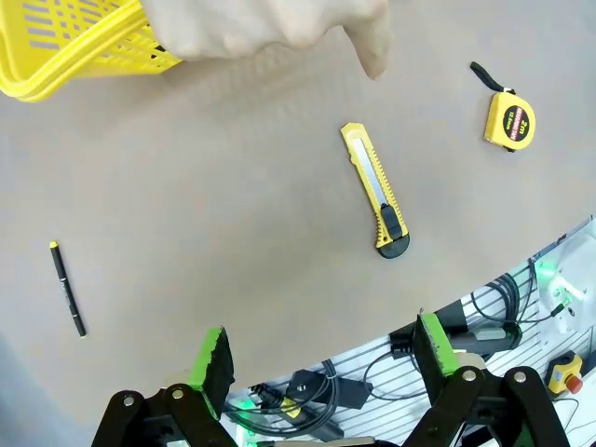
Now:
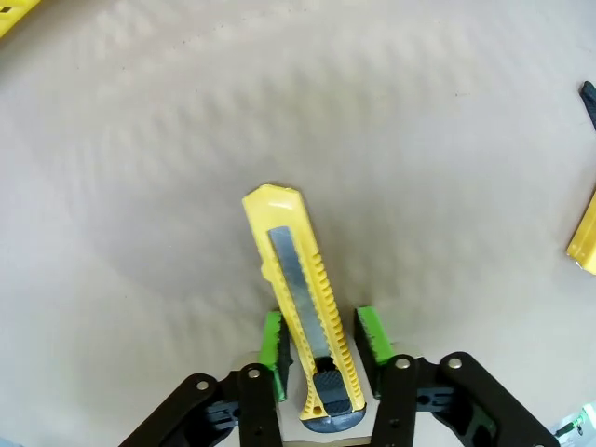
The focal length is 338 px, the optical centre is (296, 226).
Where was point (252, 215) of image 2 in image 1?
[345, 135]
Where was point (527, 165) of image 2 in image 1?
[450, 102]
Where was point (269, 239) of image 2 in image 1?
[353, 144]
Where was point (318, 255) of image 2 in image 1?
[373, 149]
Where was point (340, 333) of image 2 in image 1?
[390, 189]
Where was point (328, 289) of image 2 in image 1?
[380, 164]
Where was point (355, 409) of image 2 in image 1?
[403, 234]
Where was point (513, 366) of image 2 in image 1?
[479, 205]
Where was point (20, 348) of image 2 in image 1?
[174, 272]
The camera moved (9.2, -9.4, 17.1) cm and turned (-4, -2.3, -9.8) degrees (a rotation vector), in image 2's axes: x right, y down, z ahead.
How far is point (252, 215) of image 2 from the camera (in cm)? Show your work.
In image 1: (345, 135)
Lens distortion: small
Corrected for the turn = (345, 135) rotated by (4, 2.3, 9.8) degrees = (377, 120)
Disparity in x = 377 - 252 = 125 px
Pixels from centre = 377 - 296 = 81 px
Depth = (focal length * move right - pixels from centre * move ahead) / disparity = (338 * 9.2 - 81 * 17.1) / 125 = (3109.6 - 1385.1) / 125 = 1724.5 / 125 = 13.8 cm
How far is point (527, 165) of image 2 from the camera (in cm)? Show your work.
In image 1: (450, 102)
Lens distortion: too large to triangulate
Estimated depth ≈ 12.3 cm
